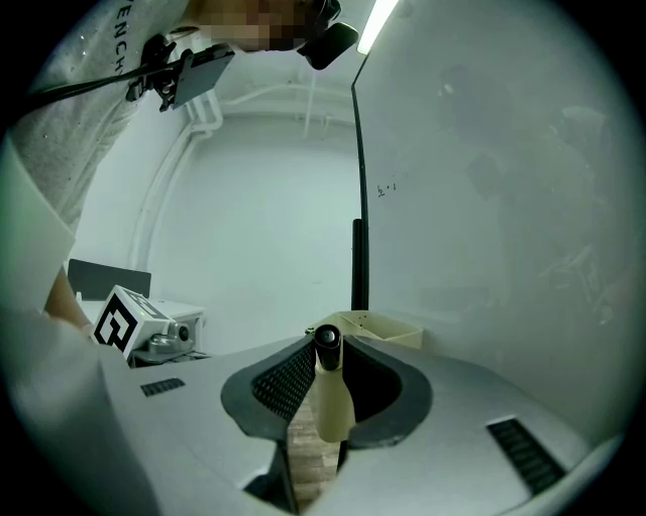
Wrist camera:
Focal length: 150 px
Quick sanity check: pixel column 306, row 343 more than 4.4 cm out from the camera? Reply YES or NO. YES.
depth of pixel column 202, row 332 Roughly 124 cm from the viewpoint.
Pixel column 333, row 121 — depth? I'd estimate 186 cm.
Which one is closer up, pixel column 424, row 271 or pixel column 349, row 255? Looks like pixel column 424, row 271.
